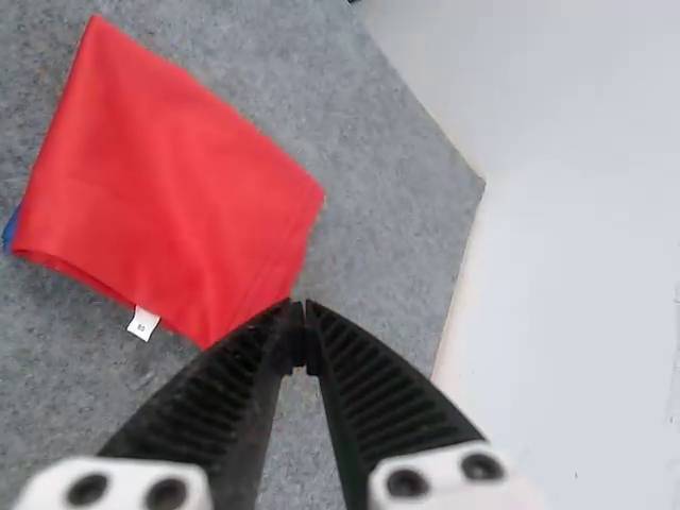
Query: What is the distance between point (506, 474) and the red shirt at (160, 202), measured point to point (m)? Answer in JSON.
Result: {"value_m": 0.250}
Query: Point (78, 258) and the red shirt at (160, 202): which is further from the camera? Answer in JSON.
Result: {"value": "red shirt at (160, 202)"}
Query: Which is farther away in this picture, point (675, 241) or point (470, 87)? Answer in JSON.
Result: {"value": "point (470, 87)"}
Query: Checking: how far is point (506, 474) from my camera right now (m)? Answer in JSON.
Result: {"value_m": 0.075}
